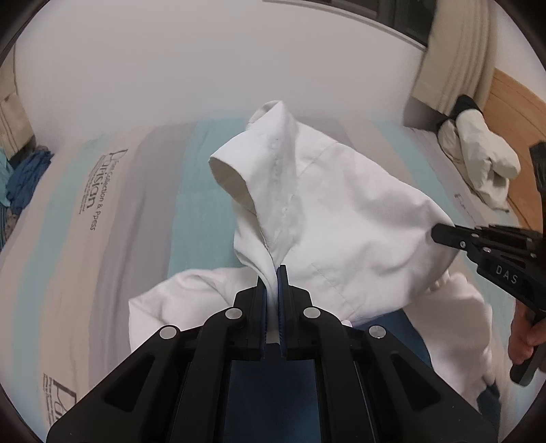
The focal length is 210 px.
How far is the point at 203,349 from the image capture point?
0.06m

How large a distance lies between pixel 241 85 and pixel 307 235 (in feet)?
1.75

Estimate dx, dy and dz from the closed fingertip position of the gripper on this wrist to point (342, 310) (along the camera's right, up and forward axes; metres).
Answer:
(0.056, -0.033, 0.014)

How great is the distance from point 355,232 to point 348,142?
16.60 inches

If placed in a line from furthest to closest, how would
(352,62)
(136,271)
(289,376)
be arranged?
(352,62) → (136,271) → (289,376)

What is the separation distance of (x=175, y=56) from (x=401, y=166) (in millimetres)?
666

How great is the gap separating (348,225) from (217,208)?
0.23 m

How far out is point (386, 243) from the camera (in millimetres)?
156

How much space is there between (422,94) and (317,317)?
0.84m

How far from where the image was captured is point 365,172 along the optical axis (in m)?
0.16

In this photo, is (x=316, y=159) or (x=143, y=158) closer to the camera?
(x=316, y=159)

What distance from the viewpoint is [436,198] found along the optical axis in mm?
405

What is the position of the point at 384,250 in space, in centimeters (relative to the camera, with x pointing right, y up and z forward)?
(9.4, -2.3, 15.4)

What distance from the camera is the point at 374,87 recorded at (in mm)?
536

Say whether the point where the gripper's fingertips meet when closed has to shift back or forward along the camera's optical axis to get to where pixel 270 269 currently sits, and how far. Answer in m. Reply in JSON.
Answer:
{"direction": "back", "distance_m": 0.024}

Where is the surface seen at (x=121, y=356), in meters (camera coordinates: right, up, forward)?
(-0.182, -0.164, 0.169)

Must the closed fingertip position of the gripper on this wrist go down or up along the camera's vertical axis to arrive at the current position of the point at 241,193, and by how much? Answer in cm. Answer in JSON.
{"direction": "up", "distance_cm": 5.2}

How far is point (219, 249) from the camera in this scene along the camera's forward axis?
0.29m

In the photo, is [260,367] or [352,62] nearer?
[260,367]

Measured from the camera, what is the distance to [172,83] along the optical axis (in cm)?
43.9

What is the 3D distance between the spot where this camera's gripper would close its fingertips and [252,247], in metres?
0.03

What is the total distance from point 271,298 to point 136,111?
0.65 meters

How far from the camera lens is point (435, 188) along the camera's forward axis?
0.43 metres

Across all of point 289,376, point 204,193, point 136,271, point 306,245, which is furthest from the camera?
point 204,193

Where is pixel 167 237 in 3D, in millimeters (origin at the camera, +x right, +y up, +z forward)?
(-157, -22, 295)

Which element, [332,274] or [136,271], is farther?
[136,271]

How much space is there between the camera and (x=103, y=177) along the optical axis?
36.4 centimetres
